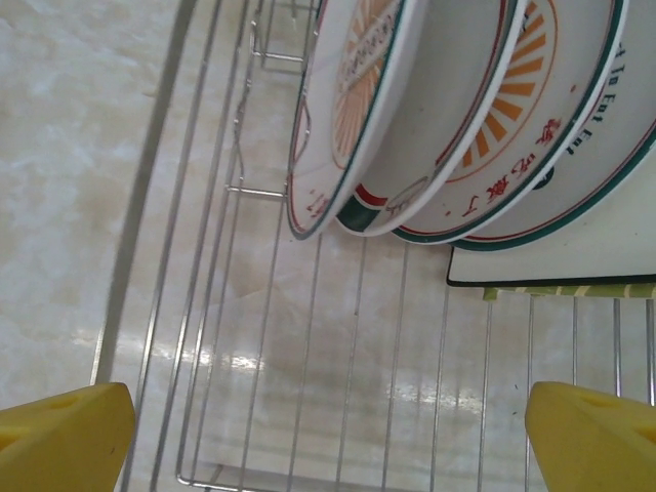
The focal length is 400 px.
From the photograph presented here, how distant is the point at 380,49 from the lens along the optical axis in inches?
7.50

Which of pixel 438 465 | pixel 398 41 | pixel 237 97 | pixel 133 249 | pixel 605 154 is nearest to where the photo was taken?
pixel 398 41

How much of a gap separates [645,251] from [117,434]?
209 millimetres

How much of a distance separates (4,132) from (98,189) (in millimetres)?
91

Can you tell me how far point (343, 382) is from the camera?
0.29 m

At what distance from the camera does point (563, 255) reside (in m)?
0.21

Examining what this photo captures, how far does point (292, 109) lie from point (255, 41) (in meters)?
0.07

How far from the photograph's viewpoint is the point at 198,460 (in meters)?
0.27

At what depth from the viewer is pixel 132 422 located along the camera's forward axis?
0.10 m

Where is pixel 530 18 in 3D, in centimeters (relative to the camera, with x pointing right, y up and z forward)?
(10.1, 11.6, 20.0)

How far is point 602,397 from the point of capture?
0.08 metres

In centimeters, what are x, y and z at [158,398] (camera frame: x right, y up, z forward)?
(-11.9, -10.4, 28.1)

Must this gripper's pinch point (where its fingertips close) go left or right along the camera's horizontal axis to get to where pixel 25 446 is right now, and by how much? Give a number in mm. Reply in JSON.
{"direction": "left", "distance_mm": 49}

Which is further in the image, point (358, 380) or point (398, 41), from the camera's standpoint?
point (358, 380)

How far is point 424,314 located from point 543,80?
17.0 cm

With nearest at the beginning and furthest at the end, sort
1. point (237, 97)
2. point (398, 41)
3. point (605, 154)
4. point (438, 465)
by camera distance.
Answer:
point (398, 41)
point (605, 154)
point (438, 465)
point (237, 97)

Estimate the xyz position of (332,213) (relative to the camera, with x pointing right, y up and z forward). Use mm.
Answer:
(2, 15, 168)

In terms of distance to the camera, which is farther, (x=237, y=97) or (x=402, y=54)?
(x=237, y=97)

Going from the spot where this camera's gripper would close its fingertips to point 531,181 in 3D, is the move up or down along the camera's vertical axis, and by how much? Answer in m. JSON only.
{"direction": "up", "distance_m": 0.063}

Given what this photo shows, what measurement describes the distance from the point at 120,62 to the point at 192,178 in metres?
0.12

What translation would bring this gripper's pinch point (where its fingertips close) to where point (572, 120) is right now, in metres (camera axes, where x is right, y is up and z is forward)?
(0.094, 0.086, 0.061)

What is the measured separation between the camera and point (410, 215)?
0.18 meters

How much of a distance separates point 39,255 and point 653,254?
0.38 metres

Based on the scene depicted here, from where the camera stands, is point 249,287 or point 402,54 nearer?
point 402,54

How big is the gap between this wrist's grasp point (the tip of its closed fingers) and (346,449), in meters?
0.21

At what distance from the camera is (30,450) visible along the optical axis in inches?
2.50

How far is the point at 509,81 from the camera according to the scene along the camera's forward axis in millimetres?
204
